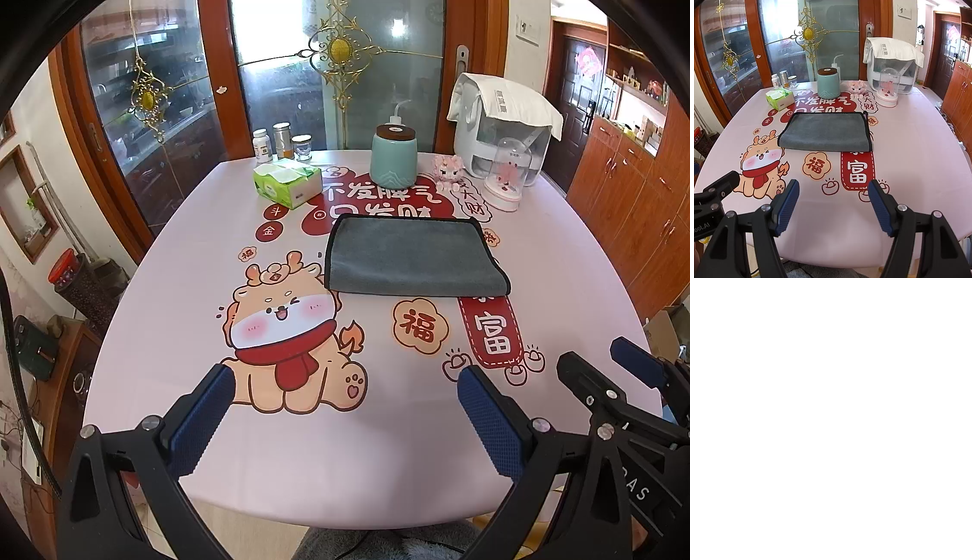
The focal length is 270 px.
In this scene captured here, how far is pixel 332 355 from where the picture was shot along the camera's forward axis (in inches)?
13.41

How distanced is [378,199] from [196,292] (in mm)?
418

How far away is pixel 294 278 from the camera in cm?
42.5

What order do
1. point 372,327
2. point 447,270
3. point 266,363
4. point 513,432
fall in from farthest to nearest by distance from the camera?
point 447,270, point 372,327, point 266,363, point 513,432

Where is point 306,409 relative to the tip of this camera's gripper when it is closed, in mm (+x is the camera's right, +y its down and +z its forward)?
(-45, 107, 168)

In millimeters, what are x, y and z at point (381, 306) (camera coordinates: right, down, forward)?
(56, 21, 385)

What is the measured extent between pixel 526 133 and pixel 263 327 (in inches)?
30.35

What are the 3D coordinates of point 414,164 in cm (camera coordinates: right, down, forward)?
(16.1, -29.0, 54.1)

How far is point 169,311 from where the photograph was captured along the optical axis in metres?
0.392

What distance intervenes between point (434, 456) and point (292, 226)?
1.506ft

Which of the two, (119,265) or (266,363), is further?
(119,265)

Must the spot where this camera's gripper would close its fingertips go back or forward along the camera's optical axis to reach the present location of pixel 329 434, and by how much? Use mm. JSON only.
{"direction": "forward", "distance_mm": 147}

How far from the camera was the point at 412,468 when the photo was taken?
24.7 cm

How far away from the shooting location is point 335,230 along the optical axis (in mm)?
466

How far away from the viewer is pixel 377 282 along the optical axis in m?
0.384

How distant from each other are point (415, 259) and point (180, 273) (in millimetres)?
438

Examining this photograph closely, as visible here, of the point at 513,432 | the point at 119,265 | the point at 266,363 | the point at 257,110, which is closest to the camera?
the point at 513,432

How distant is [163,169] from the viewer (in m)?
0.852

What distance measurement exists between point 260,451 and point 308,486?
0.071m

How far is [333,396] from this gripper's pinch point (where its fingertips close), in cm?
20.0

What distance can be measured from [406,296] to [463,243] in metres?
0.170

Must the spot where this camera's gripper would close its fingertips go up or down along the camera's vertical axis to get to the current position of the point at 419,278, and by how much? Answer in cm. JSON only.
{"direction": "up", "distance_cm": 5.4}

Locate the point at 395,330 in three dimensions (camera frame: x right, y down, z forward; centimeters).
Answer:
(7.2, 5.3, 36.0)

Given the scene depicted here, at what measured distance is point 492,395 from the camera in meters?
0.082

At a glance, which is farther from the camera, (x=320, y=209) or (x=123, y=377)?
(x=320, y=209)

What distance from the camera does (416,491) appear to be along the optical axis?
0.228 meters

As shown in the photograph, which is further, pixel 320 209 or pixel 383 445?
pixel 320 209
